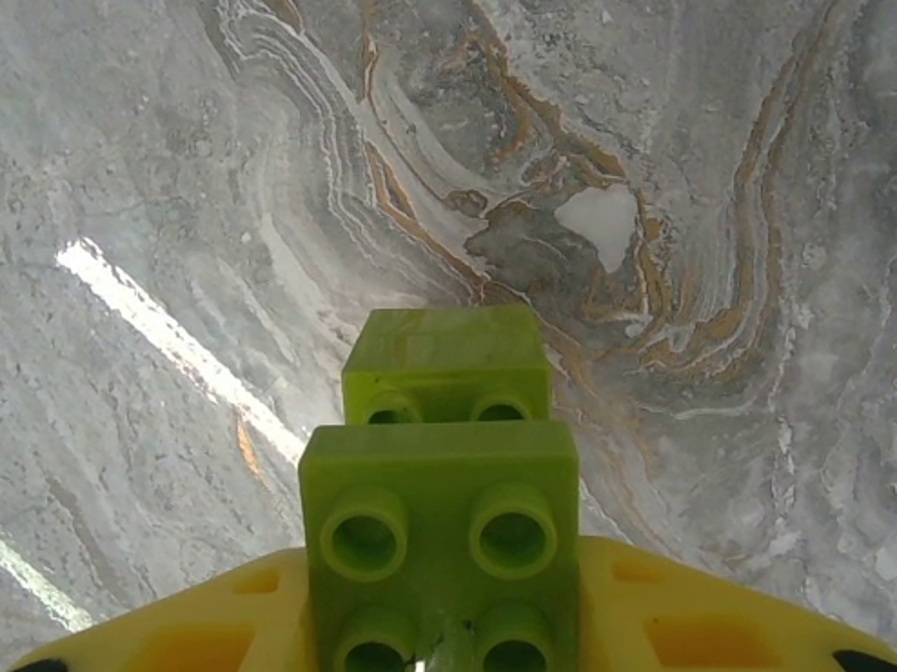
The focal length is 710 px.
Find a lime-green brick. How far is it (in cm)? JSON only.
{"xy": [422, 364], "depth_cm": 10.4}
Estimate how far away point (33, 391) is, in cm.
19.3
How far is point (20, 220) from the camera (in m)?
0.181
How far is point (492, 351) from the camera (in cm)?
10.7
